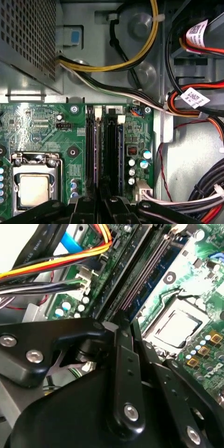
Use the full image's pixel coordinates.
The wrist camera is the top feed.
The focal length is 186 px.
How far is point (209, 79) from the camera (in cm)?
18.5
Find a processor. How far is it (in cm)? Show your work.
Position in the image: (34, 188)
Edges: (18, 190), (48, 190)
Size in pixels = 48 - 18 = 30 px
Physical size ~ 3.1 cm
Depth = focal length * physical size / size in pixels = 186 * 3.1 / 30 = 19.2 cm
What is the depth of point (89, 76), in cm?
17.6
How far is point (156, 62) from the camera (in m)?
0.192
